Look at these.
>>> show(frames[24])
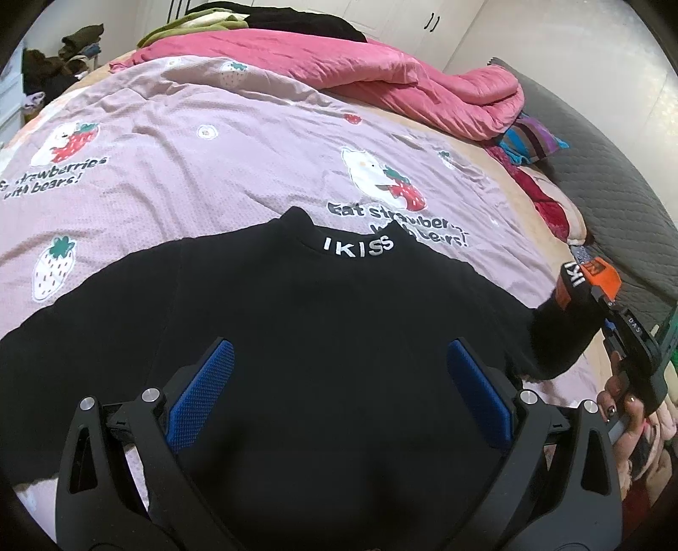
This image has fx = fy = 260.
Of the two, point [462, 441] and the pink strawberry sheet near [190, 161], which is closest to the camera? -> point [462, 441]
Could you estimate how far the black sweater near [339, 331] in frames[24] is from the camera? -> 221 mm
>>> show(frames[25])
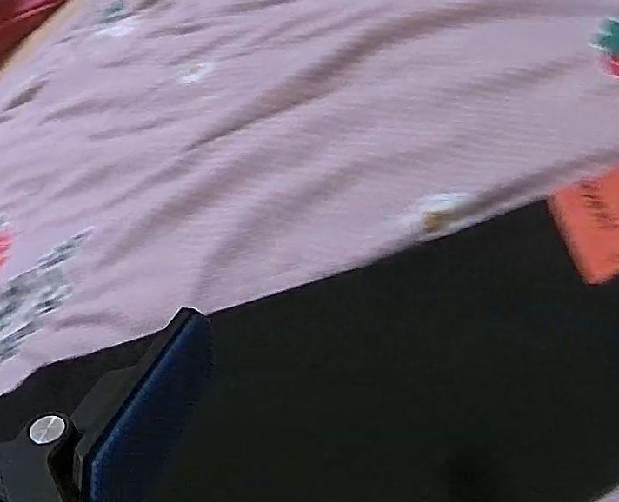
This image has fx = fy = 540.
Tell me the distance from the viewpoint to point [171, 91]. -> 370 mm
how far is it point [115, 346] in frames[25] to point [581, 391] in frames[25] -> 216 mm
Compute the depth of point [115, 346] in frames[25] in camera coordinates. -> 262 mm
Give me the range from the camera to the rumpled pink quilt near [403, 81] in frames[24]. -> 711 mm
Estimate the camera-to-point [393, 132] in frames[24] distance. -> 574 mm
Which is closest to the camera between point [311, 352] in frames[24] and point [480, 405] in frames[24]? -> point [480, 405] in frames[24]
